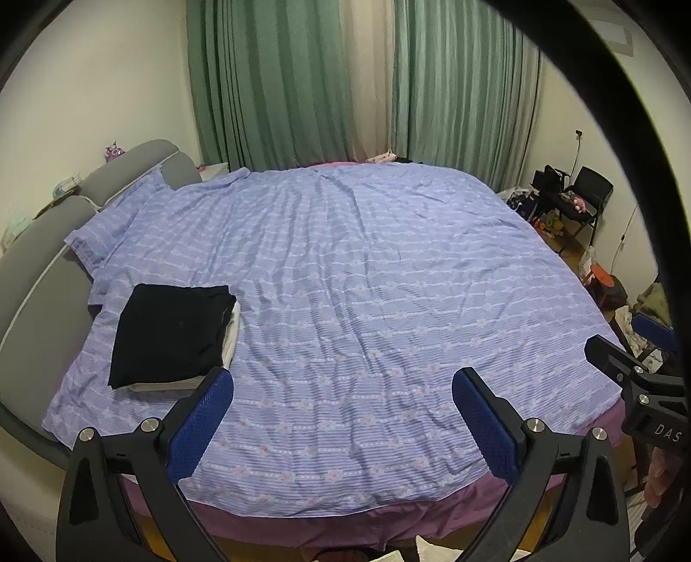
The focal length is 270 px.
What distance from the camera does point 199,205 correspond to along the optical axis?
0.957m

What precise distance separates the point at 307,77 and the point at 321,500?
2474mm

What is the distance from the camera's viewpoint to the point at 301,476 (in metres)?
0.381

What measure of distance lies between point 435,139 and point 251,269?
6.859 ft

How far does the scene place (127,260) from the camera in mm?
646

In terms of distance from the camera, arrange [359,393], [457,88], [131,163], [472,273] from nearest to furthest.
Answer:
[359,393], [472,273], [131,163], [457,88]

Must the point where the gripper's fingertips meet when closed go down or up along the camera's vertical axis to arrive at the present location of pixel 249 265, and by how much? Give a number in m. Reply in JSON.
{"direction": "up", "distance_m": 0.122}

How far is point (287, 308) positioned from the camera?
0.654m

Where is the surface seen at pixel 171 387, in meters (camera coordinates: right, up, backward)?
(-0.380, -0.207, -0.476)

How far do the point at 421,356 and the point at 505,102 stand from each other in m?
2.645

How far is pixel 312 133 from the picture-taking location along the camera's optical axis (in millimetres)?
1986

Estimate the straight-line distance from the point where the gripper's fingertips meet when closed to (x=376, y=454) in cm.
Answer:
38.0

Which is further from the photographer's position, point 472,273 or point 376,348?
point 472,273

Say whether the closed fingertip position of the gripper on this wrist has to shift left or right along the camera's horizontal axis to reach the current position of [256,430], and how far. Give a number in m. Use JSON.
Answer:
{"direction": "left", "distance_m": 0.162}

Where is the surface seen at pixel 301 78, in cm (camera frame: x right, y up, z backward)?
(-33.1, 175.7, -161.9)

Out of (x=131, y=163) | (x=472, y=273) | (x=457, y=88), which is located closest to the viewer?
(x=472, y=273)

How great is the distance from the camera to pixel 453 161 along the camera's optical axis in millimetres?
2124

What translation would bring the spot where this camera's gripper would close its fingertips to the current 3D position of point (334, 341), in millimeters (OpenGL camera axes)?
(-17, -70, -455)

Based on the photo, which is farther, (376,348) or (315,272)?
(315,272)

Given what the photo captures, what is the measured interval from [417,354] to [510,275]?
1.537ft

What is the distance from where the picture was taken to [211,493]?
336 millimetres

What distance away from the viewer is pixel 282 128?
6.297 ft

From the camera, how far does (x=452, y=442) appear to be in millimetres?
411

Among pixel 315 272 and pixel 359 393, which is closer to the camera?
pixel 359 393

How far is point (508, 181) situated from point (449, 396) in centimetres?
280.1

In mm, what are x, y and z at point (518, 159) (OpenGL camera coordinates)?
(1865, 1422, -2097)

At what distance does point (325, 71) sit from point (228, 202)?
152.0cm
